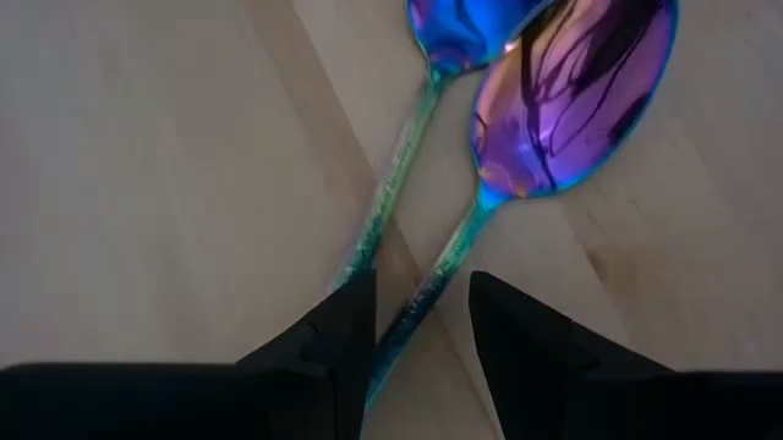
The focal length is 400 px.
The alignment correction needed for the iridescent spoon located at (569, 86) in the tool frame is 1.5 in right and 2.1 in up.
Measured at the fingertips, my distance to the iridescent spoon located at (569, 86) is 2.7 in.
